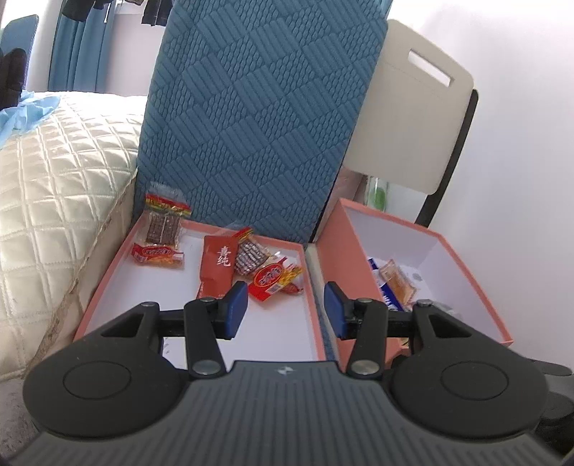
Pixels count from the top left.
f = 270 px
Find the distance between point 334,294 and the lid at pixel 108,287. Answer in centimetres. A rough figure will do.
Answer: 36
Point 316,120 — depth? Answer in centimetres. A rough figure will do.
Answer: 44
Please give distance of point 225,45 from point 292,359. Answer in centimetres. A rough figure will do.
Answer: 49
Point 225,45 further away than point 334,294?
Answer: yes
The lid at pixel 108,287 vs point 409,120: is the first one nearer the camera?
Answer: yes
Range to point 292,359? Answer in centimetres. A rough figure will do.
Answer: 34
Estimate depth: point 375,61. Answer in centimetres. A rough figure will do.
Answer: 39
